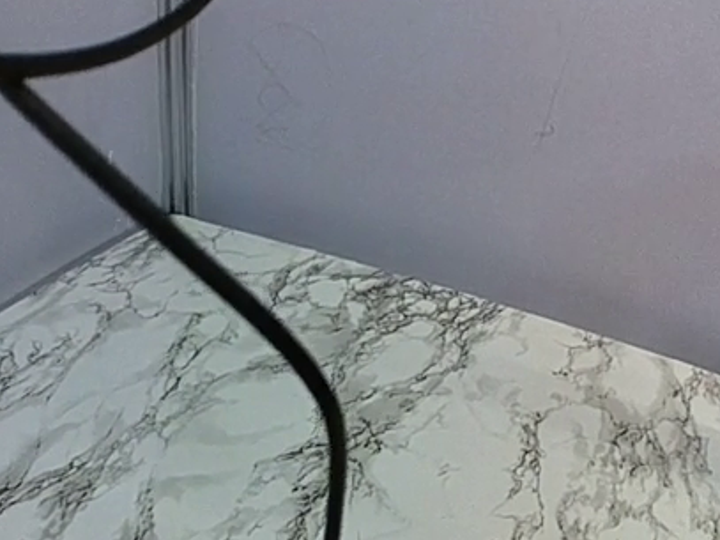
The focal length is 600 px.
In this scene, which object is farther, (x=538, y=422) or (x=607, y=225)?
(x=607, y=225)

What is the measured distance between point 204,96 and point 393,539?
58.5cm

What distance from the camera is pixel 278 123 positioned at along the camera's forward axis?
0.697 metres

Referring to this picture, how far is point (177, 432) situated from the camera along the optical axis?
40.1cm

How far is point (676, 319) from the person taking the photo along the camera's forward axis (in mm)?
595

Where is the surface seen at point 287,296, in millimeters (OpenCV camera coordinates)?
(-71, 26, 583)

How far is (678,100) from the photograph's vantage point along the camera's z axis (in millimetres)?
512

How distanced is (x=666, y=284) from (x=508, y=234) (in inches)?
7.16

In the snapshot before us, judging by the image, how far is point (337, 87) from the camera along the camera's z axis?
651mm

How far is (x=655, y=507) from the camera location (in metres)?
0.371

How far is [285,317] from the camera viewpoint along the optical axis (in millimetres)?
546

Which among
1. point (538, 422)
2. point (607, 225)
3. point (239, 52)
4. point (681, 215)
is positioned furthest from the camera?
point (239, 52)

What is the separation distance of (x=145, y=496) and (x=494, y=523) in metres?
0.226

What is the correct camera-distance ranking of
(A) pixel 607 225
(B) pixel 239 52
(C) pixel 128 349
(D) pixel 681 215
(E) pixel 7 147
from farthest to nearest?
(B) pixel 239 52 → (A) pixel 607 225 → (D) pixel 681 215 → (E) pixel 7 147 → (C) pixel 128 349

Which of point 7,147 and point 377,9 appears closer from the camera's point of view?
point 7,147

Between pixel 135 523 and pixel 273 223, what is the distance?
1.580 ft

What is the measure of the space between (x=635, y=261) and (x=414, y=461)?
1.149 ft

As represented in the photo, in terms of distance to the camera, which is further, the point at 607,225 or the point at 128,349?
the point at 607,225

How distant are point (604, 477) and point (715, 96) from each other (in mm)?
372

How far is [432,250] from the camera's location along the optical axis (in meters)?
0.683

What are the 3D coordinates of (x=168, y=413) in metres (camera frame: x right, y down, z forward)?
(-0.142, 0.105, 0.418)

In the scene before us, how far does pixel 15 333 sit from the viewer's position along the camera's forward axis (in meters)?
0.483

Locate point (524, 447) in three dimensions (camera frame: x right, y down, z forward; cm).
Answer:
(12.4, 13.0, 42.1)
